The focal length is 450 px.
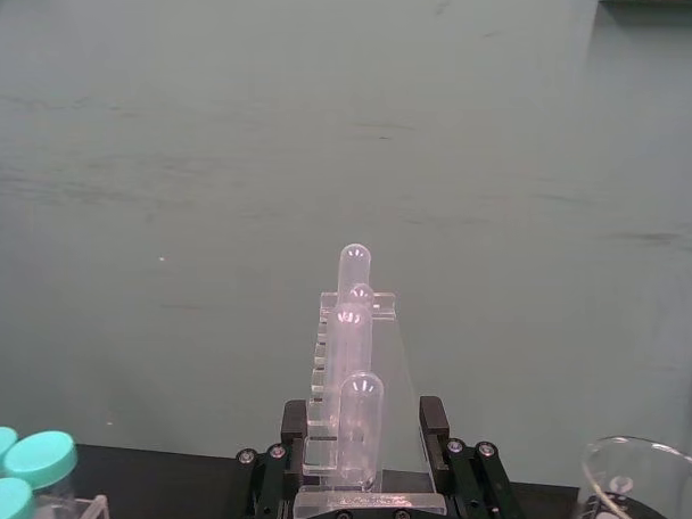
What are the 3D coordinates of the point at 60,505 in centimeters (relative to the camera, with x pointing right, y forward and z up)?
(-17.0, 26.3, -14.7)

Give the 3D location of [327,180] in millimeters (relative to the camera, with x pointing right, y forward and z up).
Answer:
(-29, 686, 121)

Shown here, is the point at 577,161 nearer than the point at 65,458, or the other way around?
the point at 65,458

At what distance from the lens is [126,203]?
2.369 ft

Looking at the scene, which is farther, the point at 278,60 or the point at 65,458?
the point at 278,60

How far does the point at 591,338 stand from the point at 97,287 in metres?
0.85

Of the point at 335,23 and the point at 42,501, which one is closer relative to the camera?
the point at 42,501

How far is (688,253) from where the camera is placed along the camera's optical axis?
0.68m

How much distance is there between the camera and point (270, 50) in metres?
0.63

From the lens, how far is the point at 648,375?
76.8 cm

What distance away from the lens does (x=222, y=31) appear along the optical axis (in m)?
0.62

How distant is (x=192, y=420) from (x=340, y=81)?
676mm

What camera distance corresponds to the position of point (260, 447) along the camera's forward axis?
88.5 centimetres

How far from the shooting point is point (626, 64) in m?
0.61

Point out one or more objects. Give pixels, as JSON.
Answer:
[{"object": "tall acrylic stand", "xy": [321, 452]}]

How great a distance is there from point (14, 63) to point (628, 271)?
0.99m

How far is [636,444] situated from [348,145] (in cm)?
50.6

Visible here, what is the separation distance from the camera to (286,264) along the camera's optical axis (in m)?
0.74
